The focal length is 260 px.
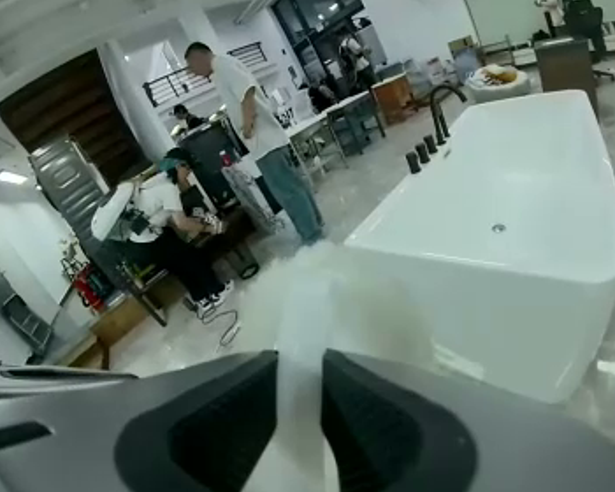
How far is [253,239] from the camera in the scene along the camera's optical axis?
286.3 cm

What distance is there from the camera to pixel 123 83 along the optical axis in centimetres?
223.7

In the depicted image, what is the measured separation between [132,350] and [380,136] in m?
4.32

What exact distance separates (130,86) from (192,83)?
17.935ft

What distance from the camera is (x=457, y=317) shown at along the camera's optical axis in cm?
69.8

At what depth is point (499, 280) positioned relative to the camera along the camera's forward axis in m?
0.52

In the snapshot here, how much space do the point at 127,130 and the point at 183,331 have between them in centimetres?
321.4

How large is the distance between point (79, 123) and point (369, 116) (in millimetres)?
4194

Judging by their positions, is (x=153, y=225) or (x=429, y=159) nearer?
(x=429, y=159)

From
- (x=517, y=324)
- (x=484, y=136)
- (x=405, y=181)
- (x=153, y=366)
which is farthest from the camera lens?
(x=153, y=366)

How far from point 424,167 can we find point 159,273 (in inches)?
90.17

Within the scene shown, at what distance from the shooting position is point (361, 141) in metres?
3.77

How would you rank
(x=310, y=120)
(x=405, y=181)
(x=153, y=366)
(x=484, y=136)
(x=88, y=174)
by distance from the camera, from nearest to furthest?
(x=405, y=181) < (x=484, y=136) < (x=153, y=366) < (x=88, y=174) < (x=310, y=120)

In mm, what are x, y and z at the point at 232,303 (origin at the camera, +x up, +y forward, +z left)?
(-448, 2001, 575)

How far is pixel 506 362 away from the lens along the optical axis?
2.119 ft

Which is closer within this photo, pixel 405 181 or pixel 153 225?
pixel 405 181

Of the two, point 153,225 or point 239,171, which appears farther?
point 239,171

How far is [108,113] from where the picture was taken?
110.32 inches

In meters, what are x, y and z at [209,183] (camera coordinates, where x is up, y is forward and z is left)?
(0.737, 2.990, 1.165)

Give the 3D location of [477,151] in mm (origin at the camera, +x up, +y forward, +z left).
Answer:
(533, 1346, -994)

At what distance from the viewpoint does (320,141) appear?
3.81 metres

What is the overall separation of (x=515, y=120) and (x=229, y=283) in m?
2.35

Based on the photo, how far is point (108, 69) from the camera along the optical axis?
221.0 cm
